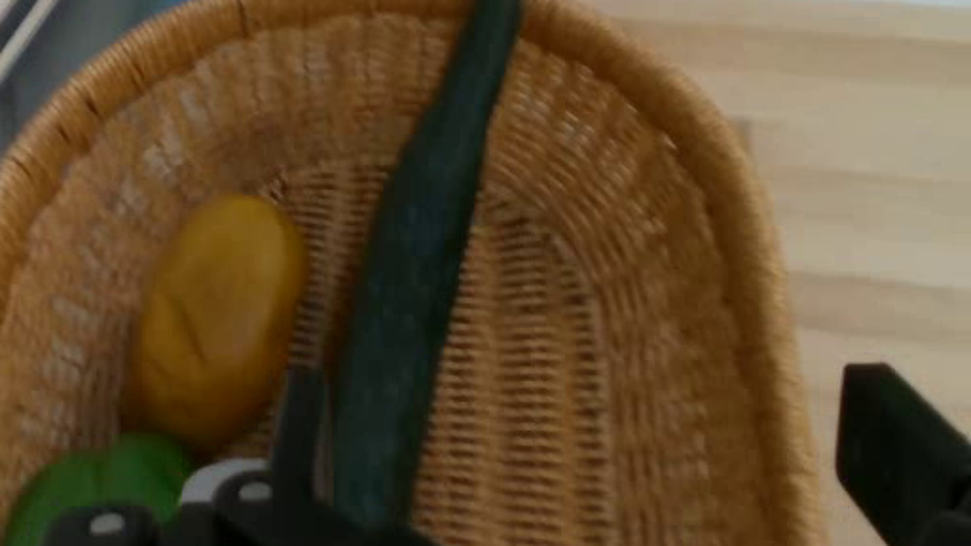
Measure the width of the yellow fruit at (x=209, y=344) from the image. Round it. Something like 5 cm.
